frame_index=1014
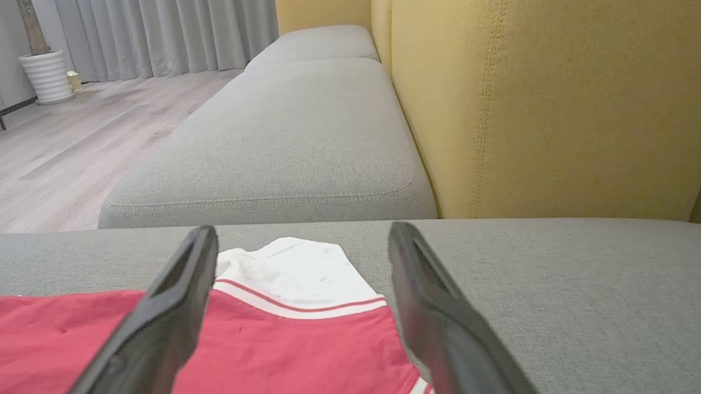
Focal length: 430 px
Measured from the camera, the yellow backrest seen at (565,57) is 0.50 meters away.
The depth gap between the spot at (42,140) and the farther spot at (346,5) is 0.49 meters.
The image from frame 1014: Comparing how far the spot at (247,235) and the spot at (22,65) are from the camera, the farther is the spot at (22,65).
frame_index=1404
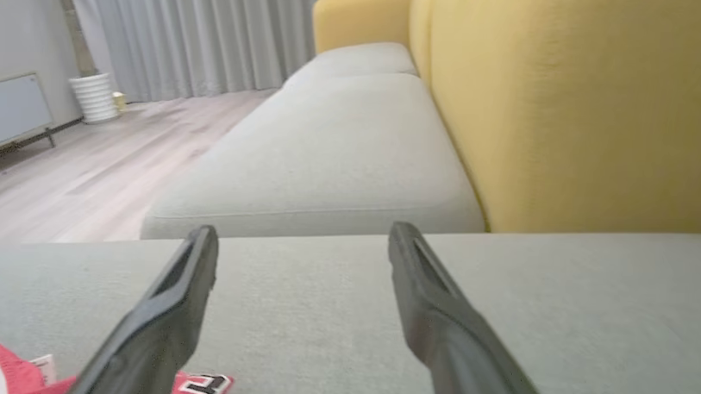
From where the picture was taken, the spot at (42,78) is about 2.96 meters away.
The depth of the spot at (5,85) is 2.26 meters.
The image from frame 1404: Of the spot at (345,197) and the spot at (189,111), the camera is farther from the spot at (189,111).
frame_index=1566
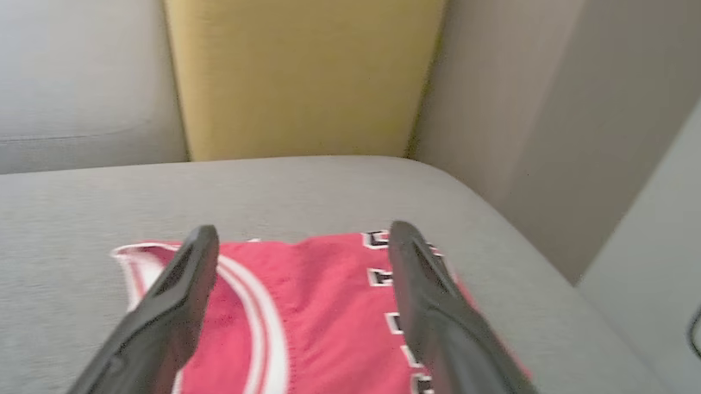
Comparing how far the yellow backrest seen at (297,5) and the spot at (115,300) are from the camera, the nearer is the spot at (115,300).
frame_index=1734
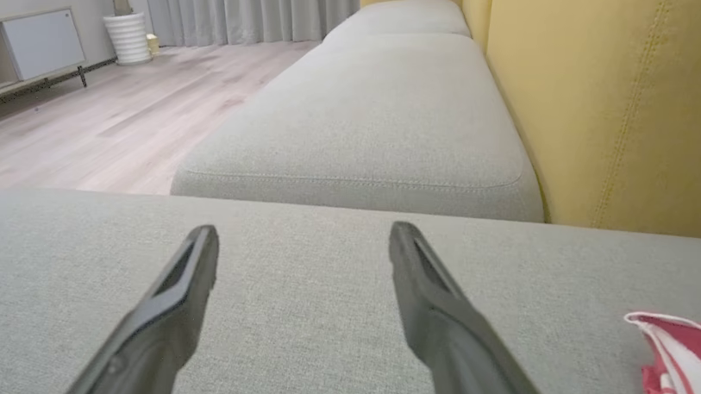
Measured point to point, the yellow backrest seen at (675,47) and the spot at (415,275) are 0.47 meters apart.
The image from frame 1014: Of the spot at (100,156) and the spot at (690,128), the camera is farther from the spot at (100,156).
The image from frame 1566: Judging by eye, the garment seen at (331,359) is 0.21 meters from the camera.
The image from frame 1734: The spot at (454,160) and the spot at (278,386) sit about 0.44 meters from each other.
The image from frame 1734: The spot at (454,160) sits 0.61 meters from the camera.
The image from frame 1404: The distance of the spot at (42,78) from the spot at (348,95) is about 2.95 meters.
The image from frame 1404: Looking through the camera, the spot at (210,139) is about 2.40 meters away.
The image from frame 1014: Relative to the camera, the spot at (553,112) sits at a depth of 0.53 meters.
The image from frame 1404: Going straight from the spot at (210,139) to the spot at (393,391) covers 2.34 meters.
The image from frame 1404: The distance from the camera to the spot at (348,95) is 1.25 meters.
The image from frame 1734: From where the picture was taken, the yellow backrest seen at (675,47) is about 0.43 meters away.
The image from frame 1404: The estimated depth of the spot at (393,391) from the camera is 0.27 meters.
